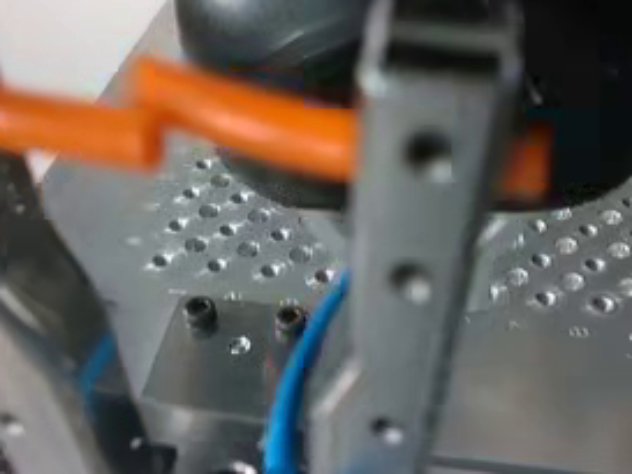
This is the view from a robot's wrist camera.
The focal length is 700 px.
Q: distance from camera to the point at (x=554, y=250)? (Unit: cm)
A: It's about 26.8 centimetres away.
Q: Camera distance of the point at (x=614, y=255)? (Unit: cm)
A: About 26.6 centimetres from the camera.
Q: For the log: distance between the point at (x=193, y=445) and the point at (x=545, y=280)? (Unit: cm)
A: Roughly 14.0 centimetres.
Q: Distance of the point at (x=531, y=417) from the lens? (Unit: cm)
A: It's about 21.2 centimetres away.
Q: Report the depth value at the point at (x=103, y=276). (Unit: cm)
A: Its depth is about 25.8 centimetres.
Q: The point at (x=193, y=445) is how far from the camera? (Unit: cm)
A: Approximately 19.5 centimetres.
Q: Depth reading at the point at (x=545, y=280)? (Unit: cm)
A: I'd say 25.6 centimetres.
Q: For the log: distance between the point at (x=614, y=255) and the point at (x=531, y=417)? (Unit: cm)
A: Best guess: 8.8 centimetres.
